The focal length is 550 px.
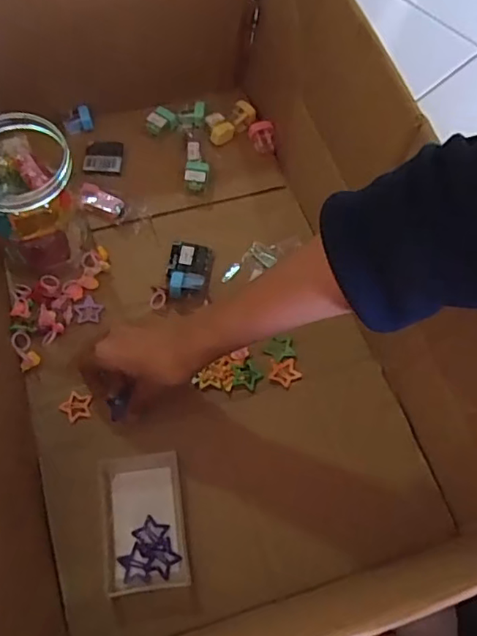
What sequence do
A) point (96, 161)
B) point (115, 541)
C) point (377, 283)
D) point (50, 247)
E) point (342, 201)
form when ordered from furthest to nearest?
point (96, 161), point (50, 247), point (115, 541), point (342, 201), point (377, 283)

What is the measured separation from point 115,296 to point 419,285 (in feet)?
1.064

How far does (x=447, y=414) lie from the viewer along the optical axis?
17.67 inches

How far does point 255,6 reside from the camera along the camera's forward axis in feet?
1.858

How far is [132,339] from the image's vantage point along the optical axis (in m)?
0.428

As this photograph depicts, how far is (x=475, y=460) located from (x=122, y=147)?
45.1 cm

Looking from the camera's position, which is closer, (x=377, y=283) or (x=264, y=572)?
(x=377, y=283)

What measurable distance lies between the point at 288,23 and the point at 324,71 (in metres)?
0.073

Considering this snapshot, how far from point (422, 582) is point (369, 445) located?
0.350 ft

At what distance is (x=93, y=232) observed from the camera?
55.5 centimetres

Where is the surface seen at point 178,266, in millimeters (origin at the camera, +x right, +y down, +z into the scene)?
(-59, -51, 540)

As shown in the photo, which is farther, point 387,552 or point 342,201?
point 387,552

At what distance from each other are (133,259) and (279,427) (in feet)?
0.723

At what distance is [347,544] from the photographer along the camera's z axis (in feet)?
1.491

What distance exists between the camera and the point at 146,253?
0.558 m

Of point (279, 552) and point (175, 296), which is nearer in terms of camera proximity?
point (279, 552)

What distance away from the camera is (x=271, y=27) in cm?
57.6

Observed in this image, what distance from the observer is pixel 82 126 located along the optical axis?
0.600 m

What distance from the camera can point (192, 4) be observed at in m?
0.550

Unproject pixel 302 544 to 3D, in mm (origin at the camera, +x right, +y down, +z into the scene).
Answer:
(50, 180, 452)

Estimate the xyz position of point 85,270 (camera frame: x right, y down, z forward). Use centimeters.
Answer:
(-15.0, -4.7, 53.1)

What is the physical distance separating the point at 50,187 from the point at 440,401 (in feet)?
1.177

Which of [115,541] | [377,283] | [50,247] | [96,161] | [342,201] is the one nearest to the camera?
[377,283]
